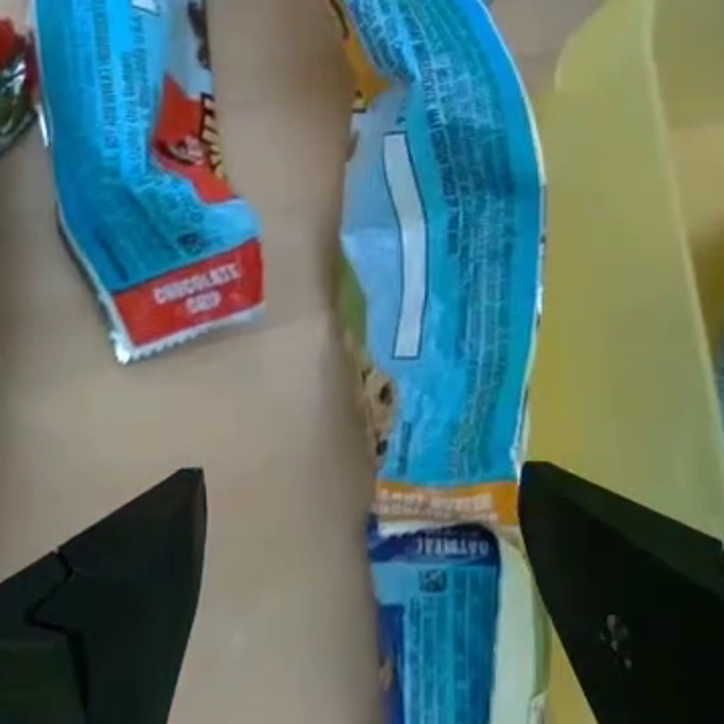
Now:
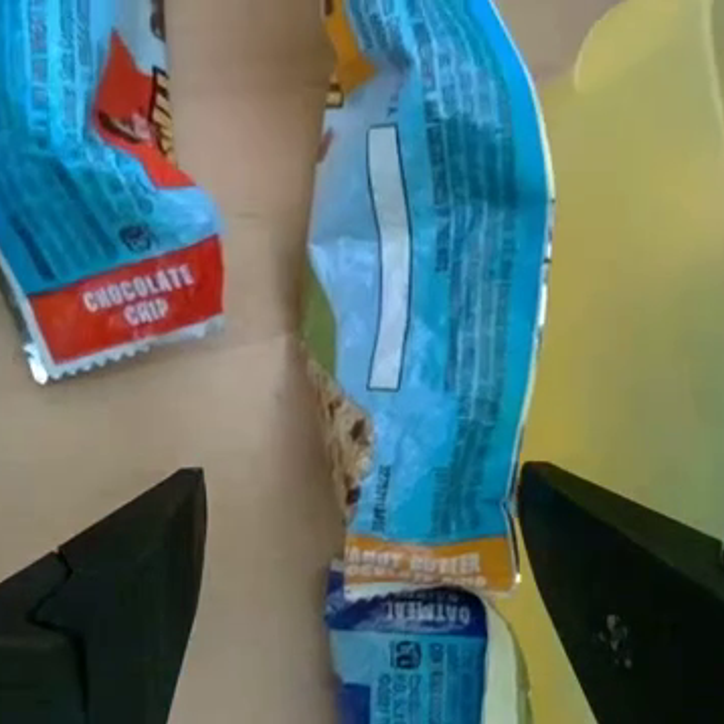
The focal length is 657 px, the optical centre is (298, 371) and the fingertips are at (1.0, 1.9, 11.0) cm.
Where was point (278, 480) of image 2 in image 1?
[321, 436]
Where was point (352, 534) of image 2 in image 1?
[382, 479]
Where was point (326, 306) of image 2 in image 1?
[357, 287]
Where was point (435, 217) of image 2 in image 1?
[446, 207]
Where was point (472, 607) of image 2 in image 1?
[489, 541]
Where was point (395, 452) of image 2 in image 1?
[416, 410]
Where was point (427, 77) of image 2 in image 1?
[428, 90]
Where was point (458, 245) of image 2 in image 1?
[466, 230]
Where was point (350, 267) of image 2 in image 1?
[376, 253]
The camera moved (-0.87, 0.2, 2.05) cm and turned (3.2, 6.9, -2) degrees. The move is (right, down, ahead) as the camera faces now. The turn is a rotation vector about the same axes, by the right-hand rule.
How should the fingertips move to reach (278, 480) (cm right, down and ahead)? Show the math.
Same point in image 1: (321, 436)
Lens distortion: small
Corrected for the turn = (321, 436) rotated by (-3.2, -6.9, 2) degrees = (239, 473)
Disparity in x = 239 − 278 = -39 px
Pixels from centre = 239 − 298 = -59 px
Depth = (focal length × move right − pixels from centre × move ahead) / disparity = (657 × (-0.87) − (-59) × 2.05) / (-39) = (-571.59 − (-120.95)) / (-39) = -450.64 / (-39) = 11.6 cm
Right of the camera = (x − centre x) × depth / focal length = (278 − 298) × 11.6 / 657 = -0.4 cm
Down from the camera = (y − centre y) × depth / focal length = (480 − 371) × 11.6 / 657 = 1.9 cm
Offset = (right, down, depth) − fingertips = (-0.4, 1.9, 11.6) − (1.0, 1.9, 11.0) = (-1.4, 0.0, 0.6) cm
Between the fingers? maybe
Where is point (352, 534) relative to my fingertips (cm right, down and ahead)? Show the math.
Same point in image 1: (382, 479)
Lens distortion: small
Corrected for the turn = (382, 479) rotated by (-3.2, -6.9, 2) degrees = (298, 518)
Disparity in x = 298 − 352 = -54 px
Pixels from centre = 298 − 298 = 0 px
Depth = (focal length × move right − pixels from centre × move ahead) / disparity = (657 × (-0.87) − 0 × 2.05) / (-54) = (-571.59 − 0) / (-54) = -571.59 / (-54) = 10.6 cm
Right of the camera = (x − centre x) × depth / focal length = (352 − 298) × 10.6 / 657 = 0.9 cm
Down from the camera = (y − centre y) × depth / focal length = (534 − 371) × 10.6 / 657 = 2.6 cm
Offset = (right, down, depth) − fingertips = (0.9, 2.6, 10.6) − (1.0, 1.9, 11.0) = (-0.1, 0.7, -0.4) cm
Between the fingers? yes
